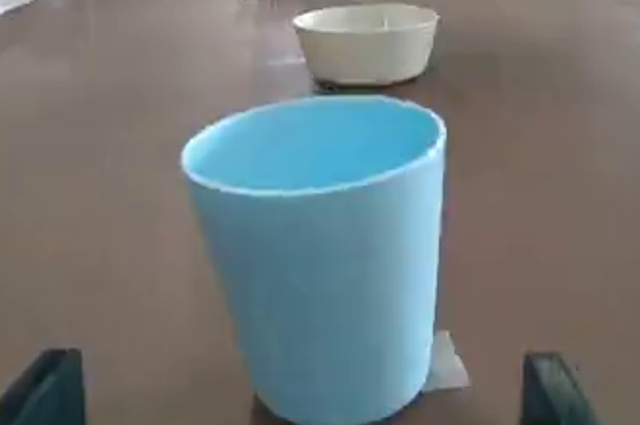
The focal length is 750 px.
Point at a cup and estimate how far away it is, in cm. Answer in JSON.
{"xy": [314, 252], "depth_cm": 19.7}
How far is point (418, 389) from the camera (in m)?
0.234
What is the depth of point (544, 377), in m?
0.126
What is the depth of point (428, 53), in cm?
60.7
